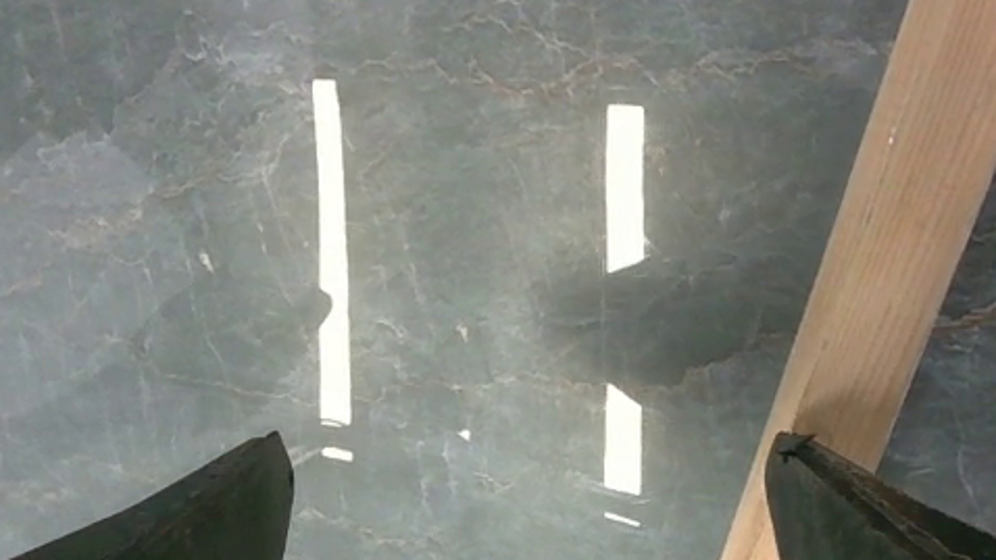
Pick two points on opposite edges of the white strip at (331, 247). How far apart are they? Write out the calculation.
Real size ≈ 8.0 cm
Edges: (329, 79), (335, 423)
Size in pixels = √((335 - 329)² + (423 - 79)²) = 344 px
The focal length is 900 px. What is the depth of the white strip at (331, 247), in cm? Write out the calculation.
Depth = focal length × real size / size in pixels = 900 × 8.0 / 344 = 20.9 cm
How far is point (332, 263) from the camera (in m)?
0.207
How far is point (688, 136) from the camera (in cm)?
16.6
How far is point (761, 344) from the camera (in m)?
0.171
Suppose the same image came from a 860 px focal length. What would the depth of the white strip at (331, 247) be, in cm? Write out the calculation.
Depth = focal length × real size / size in pixels = 860 × 8.0 / 344 = 20.0 cm
